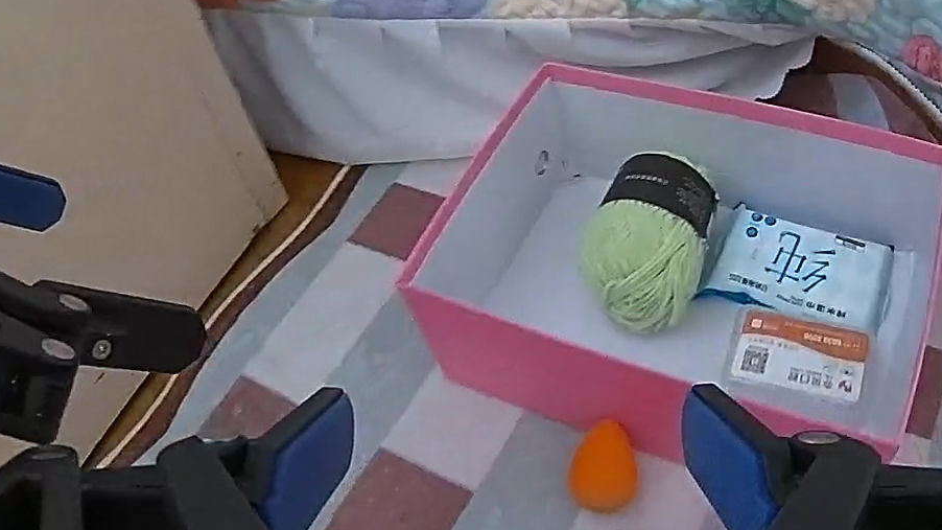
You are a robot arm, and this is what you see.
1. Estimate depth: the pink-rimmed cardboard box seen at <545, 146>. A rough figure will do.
That's 56 centimetres.
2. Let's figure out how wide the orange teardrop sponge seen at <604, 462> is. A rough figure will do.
I'd say 4 centimetres.
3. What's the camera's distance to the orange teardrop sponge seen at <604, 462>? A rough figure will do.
The orange teardrop sponge seen at <604, 462> sits about 41 centimetres away.
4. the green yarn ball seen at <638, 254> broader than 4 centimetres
yes
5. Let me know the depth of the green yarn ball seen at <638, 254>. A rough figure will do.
Close to 46 centimetres.
